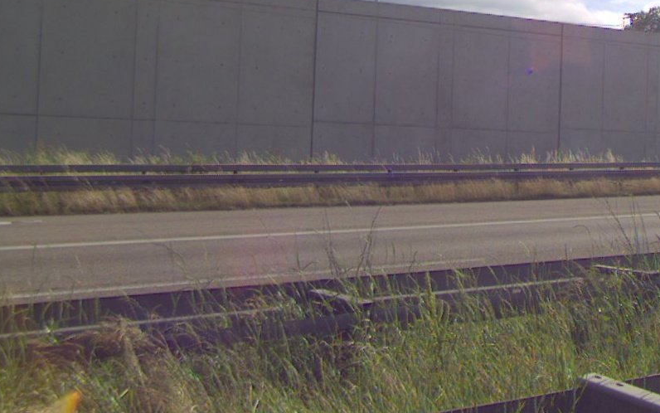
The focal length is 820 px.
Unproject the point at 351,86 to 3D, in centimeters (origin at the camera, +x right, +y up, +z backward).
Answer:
(73, 374, -2656)

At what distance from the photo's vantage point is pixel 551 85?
97.9 feet

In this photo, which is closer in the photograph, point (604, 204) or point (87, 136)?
point (604, 204)

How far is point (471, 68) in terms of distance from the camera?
2833 cm

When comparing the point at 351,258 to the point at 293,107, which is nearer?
the point at 351,258

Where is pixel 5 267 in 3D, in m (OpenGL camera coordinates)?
(-3.51, -0.61, -9.74)

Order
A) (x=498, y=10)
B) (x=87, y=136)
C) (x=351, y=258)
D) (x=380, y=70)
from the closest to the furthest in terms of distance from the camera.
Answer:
(x=351, y=258), (x=87, y=136), (x=380, y=70), (x=498, y=10)

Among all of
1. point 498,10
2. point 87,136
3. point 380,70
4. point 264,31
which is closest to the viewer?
point 87,136

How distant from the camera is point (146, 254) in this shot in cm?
1058

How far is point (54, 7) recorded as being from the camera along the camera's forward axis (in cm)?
2290

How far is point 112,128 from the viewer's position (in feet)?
78.0

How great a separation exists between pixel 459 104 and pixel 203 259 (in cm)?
1954

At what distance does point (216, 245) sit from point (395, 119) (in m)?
16.8

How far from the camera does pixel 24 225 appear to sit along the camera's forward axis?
13.8m

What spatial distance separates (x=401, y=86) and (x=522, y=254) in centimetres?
1761

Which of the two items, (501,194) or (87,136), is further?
(87,136)

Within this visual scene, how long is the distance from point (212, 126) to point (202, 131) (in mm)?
331

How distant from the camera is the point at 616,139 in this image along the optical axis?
3134cm

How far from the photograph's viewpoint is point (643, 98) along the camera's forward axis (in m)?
31.8

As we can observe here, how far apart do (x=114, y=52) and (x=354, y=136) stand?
304 inches

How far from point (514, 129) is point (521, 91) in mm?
1398

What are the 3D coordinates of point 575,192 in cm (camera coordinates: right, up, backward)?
(673, 32, -2170)

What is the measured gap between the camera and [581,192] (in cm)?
2152
